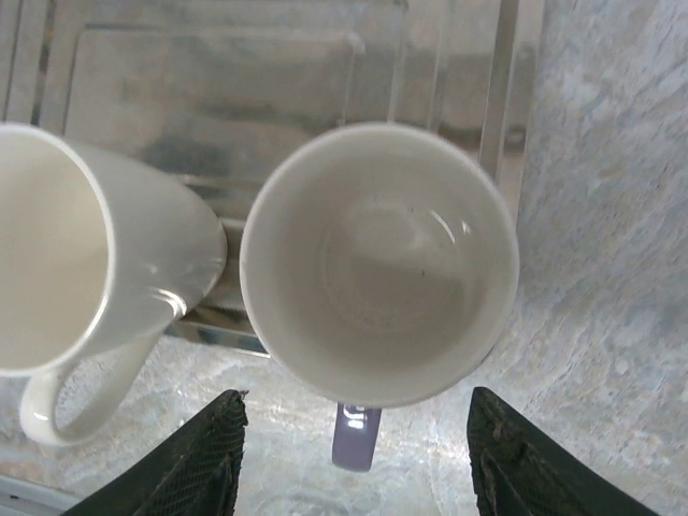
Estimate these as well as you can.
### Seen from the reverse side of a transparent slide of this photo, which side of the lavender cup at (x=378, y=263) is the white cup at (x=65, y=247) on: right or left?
right

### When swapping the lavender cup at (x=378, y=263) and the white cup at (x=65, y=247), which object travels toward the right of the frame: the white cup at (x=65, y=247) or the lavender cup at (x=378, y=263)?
the white cup

